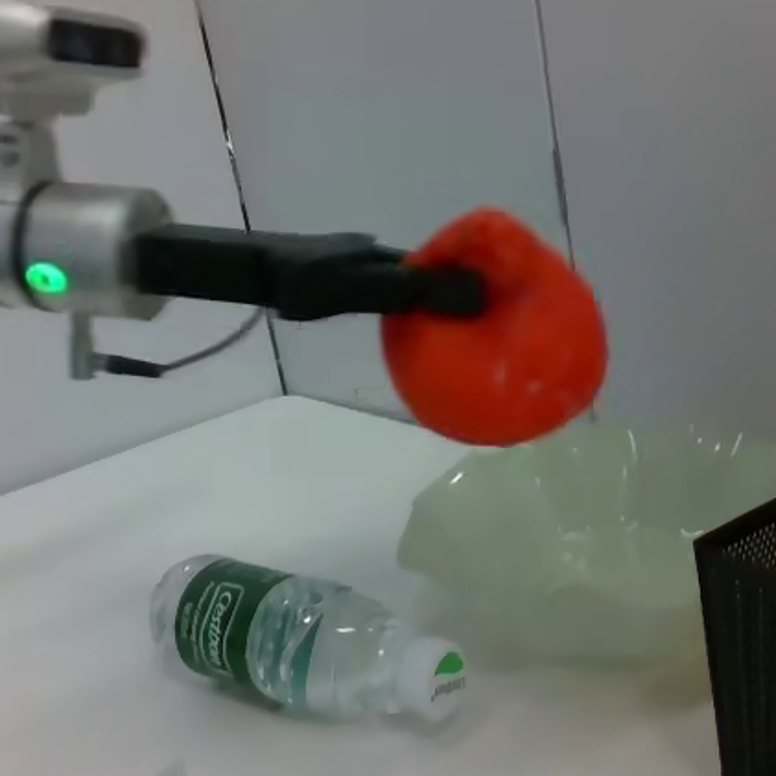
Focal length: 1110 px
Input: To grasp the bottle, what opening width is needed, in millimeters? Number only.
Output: 59
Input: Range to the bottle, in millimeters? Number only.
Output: 506
